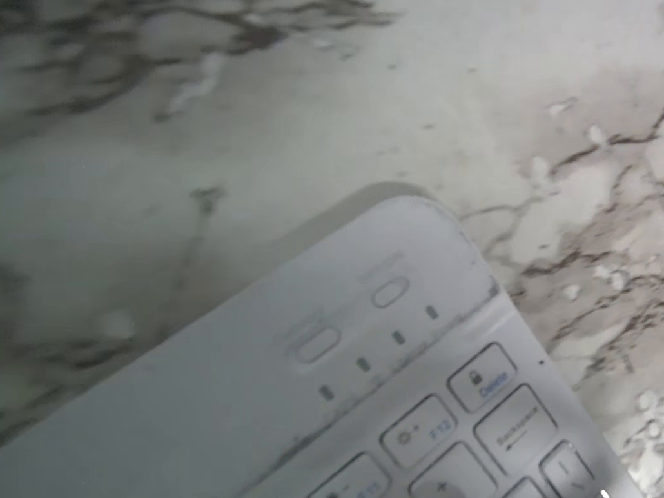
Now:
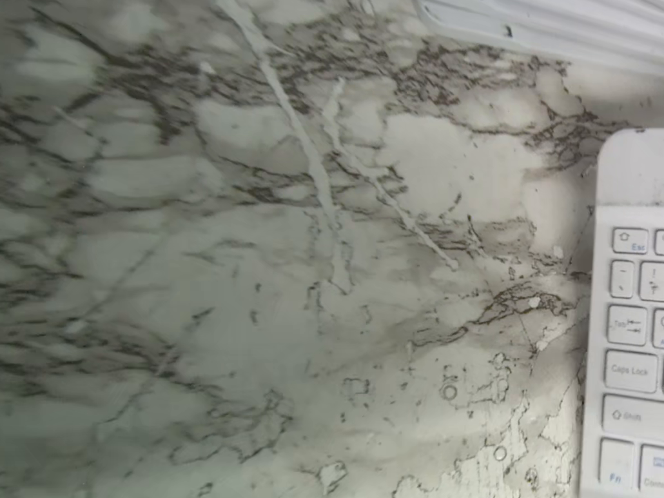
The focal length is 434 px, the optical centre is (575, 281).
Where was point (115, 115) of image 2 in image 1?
out of view
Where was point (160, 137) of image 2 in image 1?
out of view
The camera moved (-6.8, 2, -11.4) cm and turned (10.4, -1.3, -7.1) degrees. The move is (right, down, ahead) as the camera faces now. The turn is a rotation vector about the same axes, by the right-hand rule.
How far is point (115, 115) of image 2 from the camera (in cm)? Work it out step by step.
Match in image 1: out of view, so can't triangulate
Depth: about 13.3 cm
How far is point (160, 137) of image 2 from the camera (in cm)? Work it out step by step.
Match in image 1: out of view, so can't triangulate
Depth: about 13.7 cm
